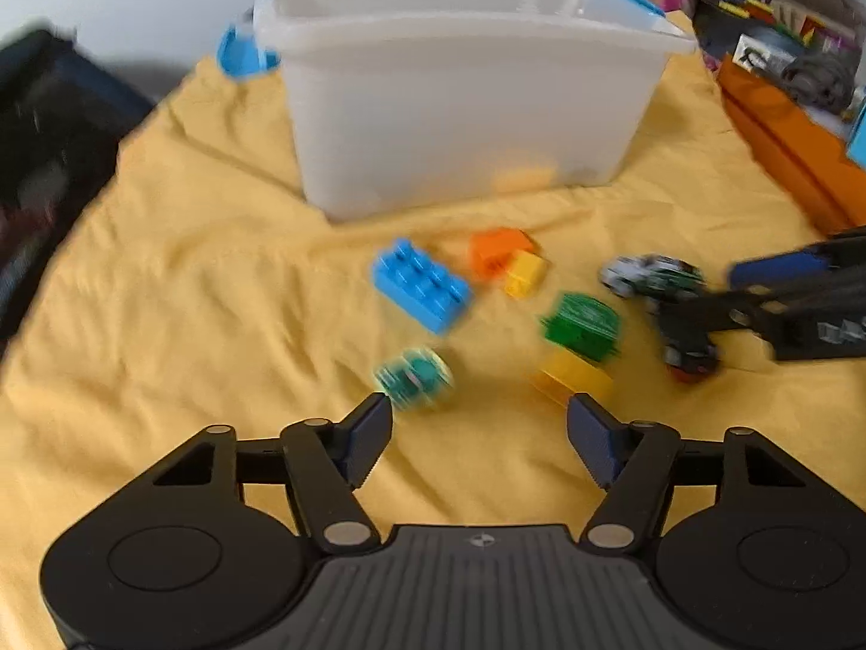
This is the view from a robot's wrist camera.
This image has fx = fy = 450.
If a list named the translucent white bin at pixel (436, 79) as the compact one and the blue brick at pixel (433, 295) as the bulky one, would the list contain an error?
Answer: yes
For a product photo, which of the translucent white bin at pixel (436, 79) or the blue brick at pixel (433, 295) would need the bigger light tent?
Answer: the translucent white bin
